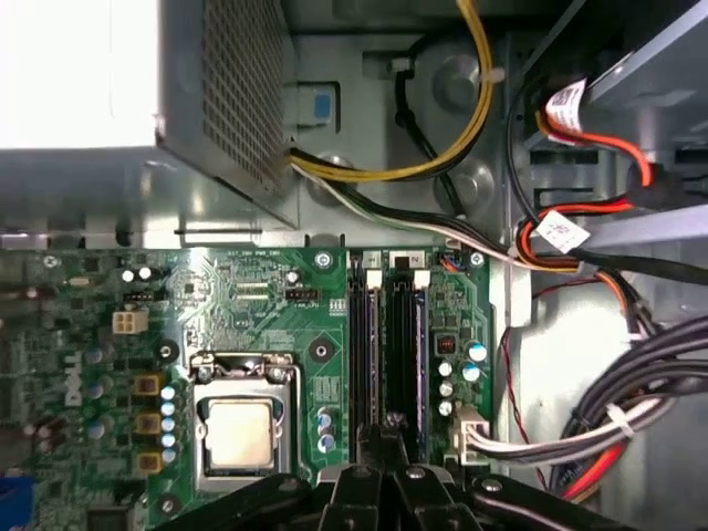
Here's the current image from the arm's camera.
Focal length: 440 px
depth at the processor socket at (x=238, y=426): 0.204 m.
measured distance the processor socket at (x=238, y=426) to the spot at (x=237, y=155): 0.139 m.
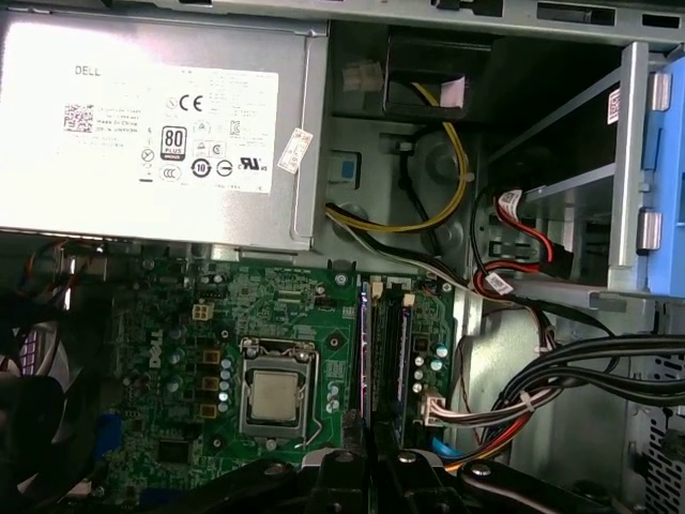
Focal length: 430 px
depth at the spot at (x=293, y=105): 0.149 m.
measured distance the green motherboard at (x=290, y=310) to the grey power-supply box at (x=151, y=130): 0.166 m.
